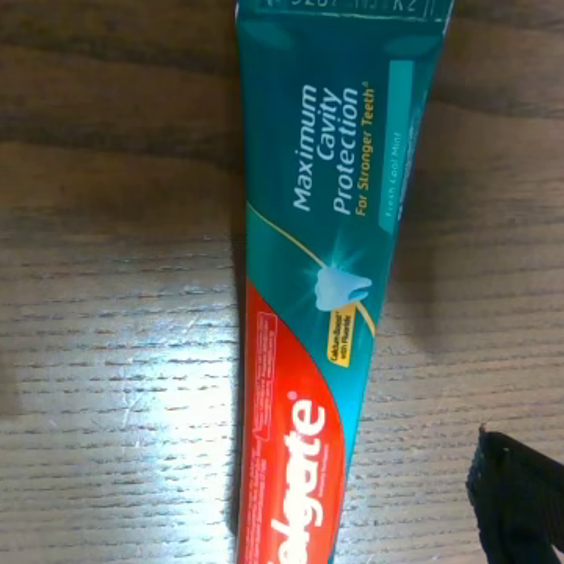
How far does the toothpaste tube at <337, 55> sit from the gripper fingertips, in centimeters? Around 7.4 cm, I'd say.
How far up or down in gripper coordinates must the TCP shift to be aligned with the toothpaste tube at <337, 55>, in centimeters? The gripper should go 6.9 cm up.
